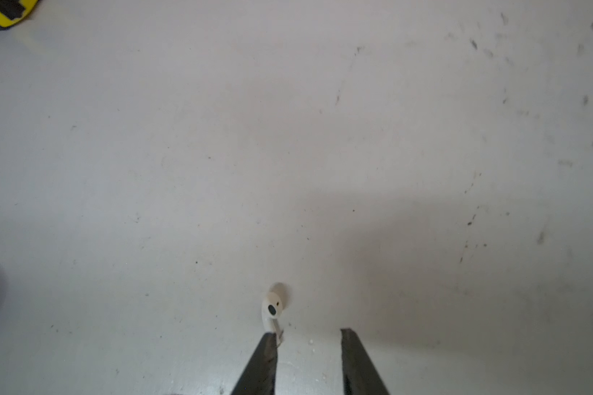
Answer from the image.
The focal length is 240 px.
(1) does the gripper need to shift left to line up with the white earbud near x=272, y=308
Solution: yep
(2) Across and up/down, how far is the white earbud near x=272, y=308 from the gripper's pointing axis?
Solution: Move 1.0 in left and 1.8 in down.
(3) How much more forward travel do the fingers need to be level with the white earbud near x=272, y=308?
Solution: Looks like 2.3 in.
